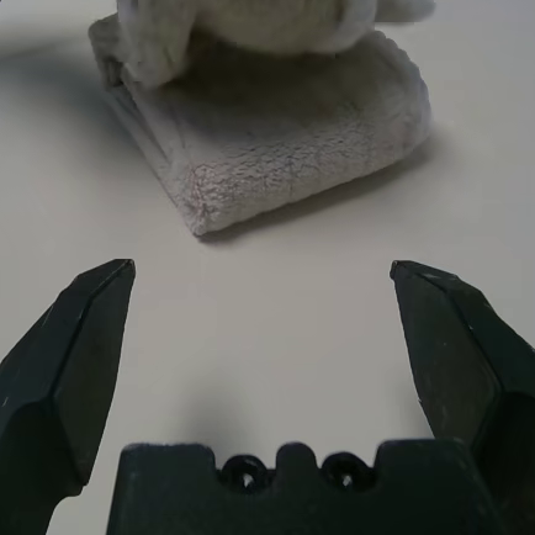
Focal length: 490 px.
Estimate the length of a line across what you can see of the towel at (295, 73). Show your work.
Actual size ≈ 13.7 cm
Edge pixels: (133, 135), (388, 39)
Apparent size = √((388 - 133)² + (135 - 39)²) = 272 px
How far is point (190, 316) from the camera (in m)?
0.183
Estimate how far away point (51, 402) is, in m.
0.075
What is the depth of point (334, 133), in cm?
21.8
